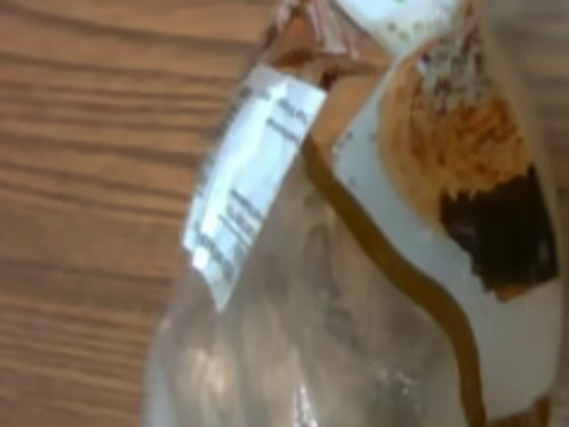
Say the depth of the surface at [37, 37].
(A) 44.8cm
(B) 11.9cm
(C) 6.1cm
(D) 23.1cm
D
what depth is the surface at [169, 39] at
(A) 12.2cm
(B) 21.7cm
B
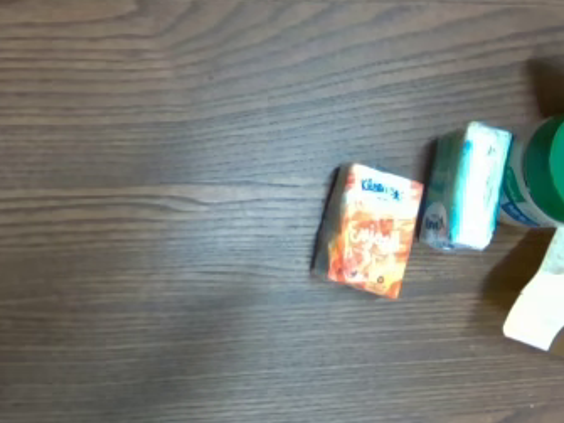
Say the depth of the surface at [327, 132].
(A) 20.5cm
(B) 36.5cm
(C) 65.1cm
B
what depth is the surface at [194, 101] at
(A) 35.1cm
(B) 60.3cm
A
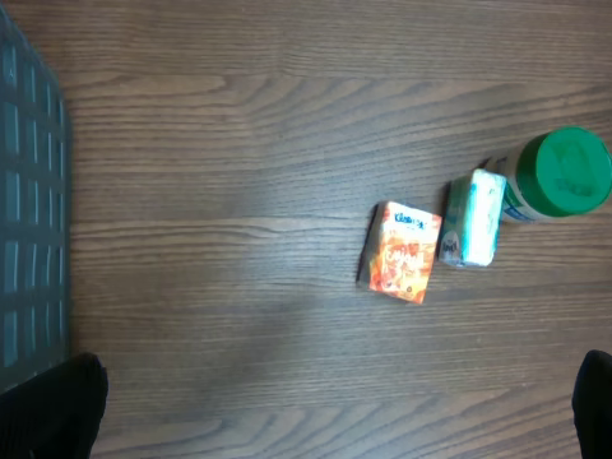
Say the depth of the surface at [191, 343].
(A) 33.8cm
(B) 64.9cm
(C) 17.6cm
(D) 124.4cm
A
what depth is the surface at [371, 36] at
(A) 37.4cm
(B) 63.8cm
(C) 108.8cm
A
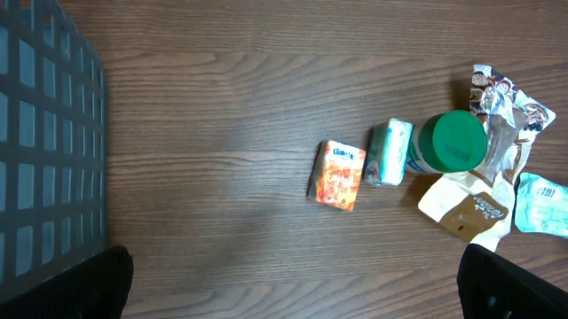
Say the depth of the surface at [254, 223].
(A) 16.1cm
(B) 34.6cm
B
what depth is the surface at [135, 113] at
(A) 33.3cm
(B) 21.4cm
A
